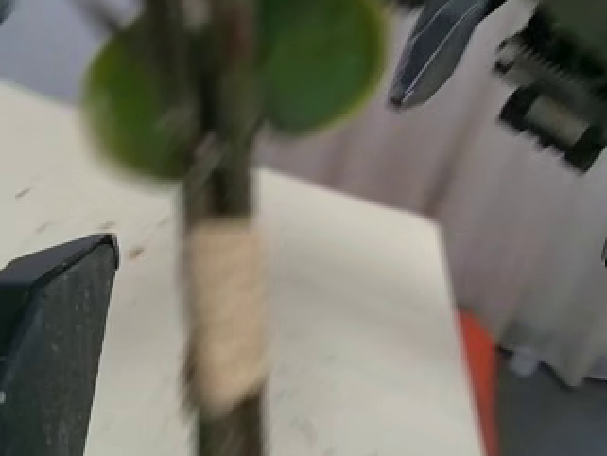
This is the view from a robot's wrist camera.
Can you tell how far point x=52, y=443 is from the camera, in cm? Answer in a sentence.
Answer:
Seen from the camera, point x=52, y=443 lies at a depth of 7.8 cm.
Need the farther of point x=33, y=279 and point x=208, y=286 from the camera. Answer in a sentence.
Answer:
Between point x=208, y=286 and point x=33, y=279, the one that lies farther from the camera is point x=208, y=286.
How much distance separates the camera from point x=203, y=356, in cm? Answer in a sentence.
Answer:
The range from the camera to point x=203, y=356 is 11.3 cm.
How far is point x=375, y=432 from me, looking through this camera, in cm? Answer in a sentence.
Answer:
From where the picture was taken, point x=375, y=432 is about 37.2 cm away.
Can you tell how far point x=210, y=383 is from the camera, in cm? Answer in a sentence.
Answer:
Point x=210, y=383 has a depth from the camera of 11.1 cm.
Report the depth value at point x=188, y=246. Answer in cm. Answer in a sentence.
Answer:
The photo places point x=188, y=246 at a depth of 11.7 cm.
